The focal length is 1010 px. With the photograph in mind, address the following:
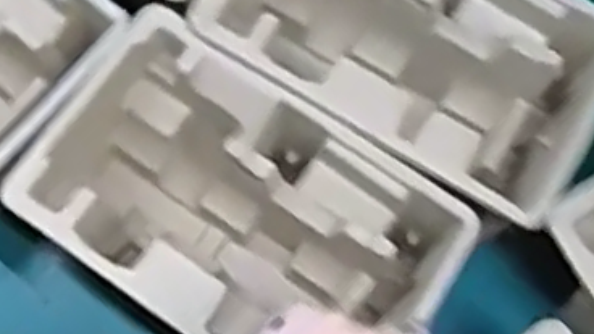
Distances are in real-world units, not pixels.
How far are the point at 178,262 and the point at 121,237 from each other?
103 mm

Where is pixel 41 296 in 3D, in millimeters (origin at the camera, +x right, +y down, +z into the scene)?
(-168, 85, 666)

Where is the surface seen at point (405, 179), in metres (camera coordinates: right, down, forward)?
(0.060, 0.007, 0.564)

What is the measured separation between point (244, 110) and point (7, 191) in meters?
0.138

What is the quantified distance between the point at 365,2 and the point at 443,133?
122 millimetres

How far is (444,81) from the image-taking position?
2.152 ft

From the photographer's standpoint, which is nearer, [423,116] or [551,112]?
[423,116]

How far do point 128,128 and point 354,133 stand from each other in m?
0.155

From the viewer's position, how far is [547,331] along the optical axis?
1.783 feet

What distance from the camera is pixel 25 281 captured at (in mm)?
664

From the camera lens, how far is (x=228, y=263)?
0.648m

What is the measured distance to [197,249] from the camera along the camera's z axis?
2.114ft

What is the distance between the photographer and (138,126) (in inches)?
25.09

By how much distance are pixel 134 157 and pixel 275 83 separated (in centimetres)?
12.6

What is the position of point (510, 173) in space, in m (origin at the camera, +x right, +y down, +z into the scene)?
(0.135, 0.004, 0.652)

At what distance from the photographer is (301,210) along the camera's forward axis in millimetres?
586

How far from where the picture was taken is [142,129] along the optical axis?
2.091 feet

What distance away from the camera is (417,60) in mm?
648

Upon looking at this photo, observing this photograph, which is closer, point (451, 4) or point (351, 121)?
point (351, 121)

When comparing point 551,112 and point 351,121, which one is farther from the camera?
point 551,112

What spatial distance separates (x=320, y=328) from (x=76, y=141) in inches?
9.45
